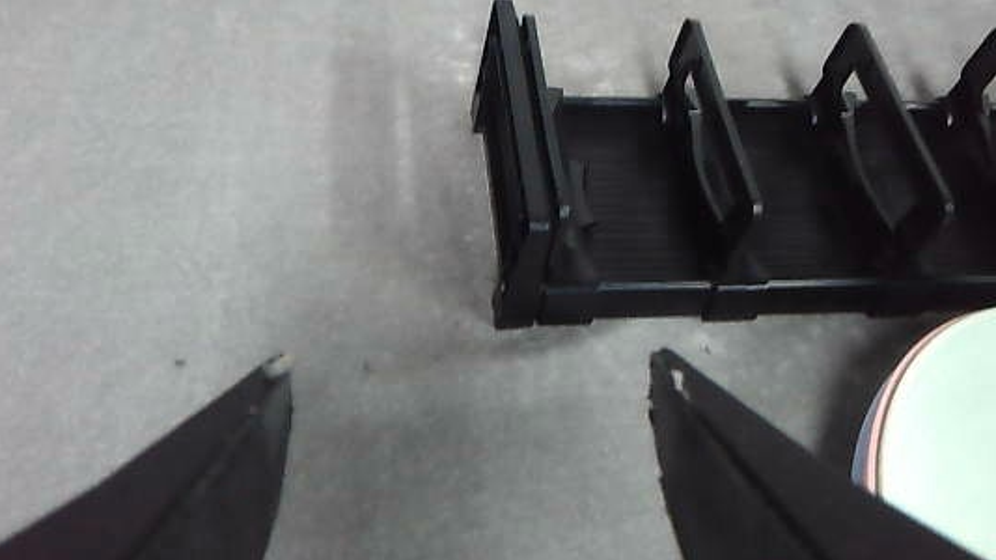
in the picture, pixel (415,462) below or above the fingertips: below
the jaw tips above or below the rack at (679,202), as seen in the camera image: below
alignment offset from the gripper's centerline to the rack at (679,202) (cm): right: 9.8; down: 8.3
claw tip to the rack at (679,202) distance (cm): 29.9
